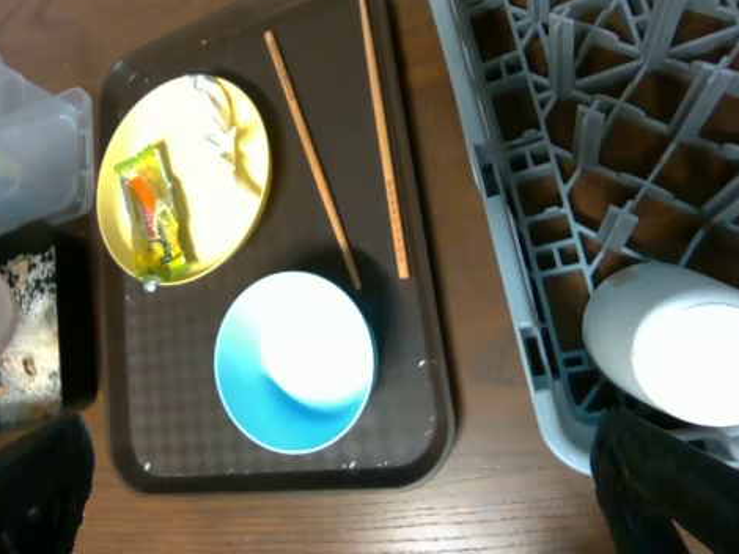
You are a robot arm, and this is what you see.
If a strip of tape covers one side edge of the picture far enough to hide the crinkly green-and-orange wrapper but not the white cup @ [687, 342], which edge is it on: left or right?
left

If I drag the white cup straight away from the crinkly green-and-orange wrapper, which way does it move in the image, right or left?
right

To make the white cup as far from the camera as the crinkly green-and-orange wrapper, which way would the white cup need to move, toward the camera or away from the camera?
away from the camera

